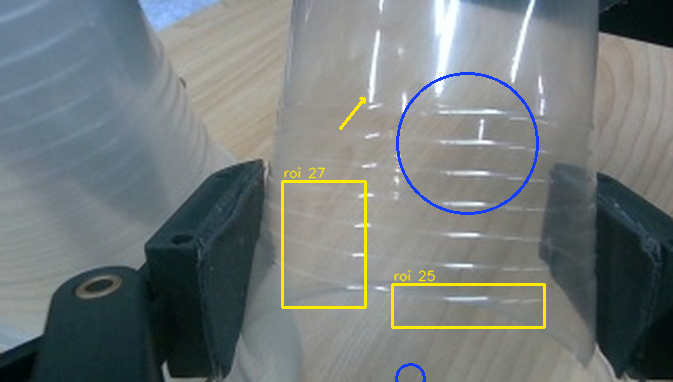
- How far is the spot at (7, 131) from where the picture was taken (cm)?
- Approximately 7.6 centimetres.
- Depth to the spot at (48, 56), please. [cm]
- Approximately 7.4 centimetres.
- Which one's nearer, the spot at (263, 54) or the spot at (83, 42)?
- The spot at (83, 42).
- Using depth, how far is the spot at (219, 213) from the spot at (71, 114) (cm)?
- Approximately 3.2 centimetres.
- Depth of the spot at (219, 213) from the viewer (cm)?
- Approximately 8.2 centimetres.
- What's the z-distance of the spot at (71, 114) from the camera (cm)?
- Approximately 8.1 centimetres.
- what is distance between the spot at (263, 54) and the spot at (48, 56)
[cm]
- Approximately 30.8 centimetres.
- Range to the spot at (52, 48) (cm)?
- Approximately 7.4 centimetres.
